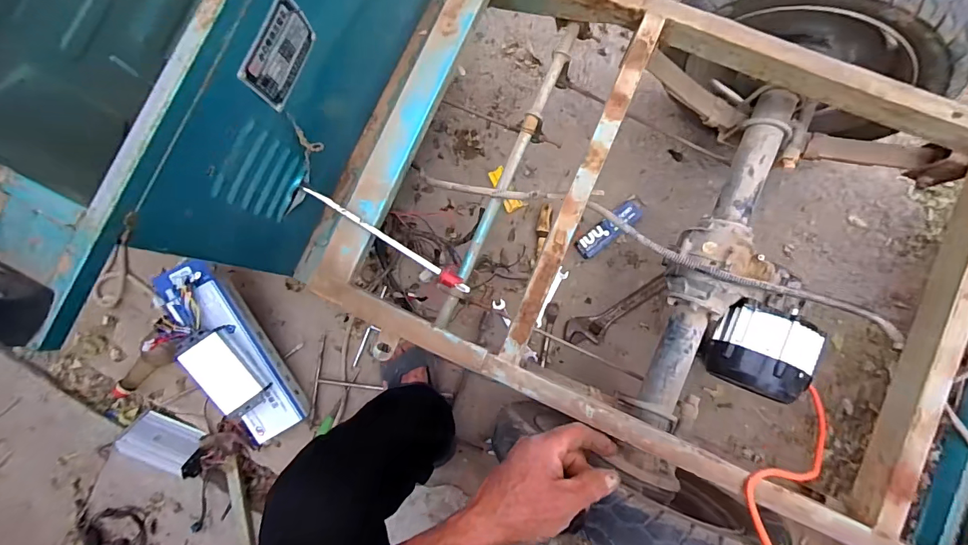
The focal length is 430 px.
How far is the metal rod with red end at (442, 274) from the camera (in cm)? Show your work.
Edge pixels: (306, 186), (468, 293)
Real size across the view ≈ 27.4 cm
Apparent size = √((468 − 306)² + (293 − 186)²) = 194 px
Depth = focal length × real size ÷ apparent size = 430 × 27.4 ÷ 194 = 60.7 cm
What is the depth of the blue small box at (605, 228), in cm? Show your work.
Edge pixels: (578, 252), (641, 203)
Real size across the view ≈ 17.0 cm
Apparent size = √((641 − 578)² + (252 − 203)²) = 80 px
Depth = focal length × real size ÷ apparent size = 430 × 17.0 ÷ 80 = 91.4 cm
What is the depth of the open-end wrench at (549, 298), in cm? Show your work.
Edge pixels: (565, 269), (535, 324)
Real size across the view ≈ 13.3 cm
Apparent size = √((565 − 535)² + (324 − 269)²) = 63 px
Depth = focal length × real size ÷ apparent size = 430 × 13.3 ÷ 63 = 90.8 cm
